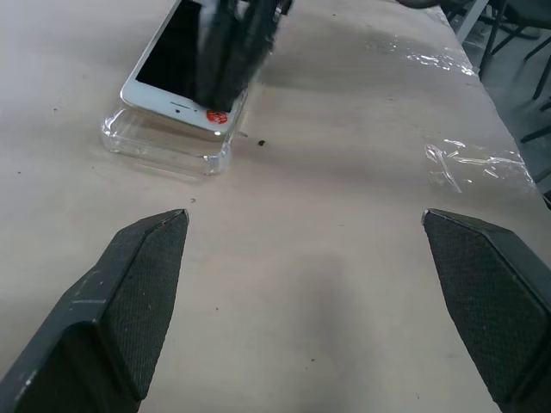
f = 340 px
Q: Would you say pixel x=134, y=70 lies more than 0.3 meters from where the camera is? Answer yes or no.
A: no
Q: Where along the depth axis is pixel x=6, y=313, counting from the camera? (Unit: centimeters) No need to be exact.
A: 10 centimeters
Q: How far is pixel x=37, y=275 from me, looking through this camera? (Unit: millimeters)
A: 111 millimeters
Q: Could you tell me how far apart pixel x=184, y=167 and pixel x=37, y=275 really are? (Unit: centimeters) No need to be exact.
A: 7 centimeters
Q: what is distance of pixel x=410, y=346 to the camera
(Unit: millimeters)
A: 116 millimeters
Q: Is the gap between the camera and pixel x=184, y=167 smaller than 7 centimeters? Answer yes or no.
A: no
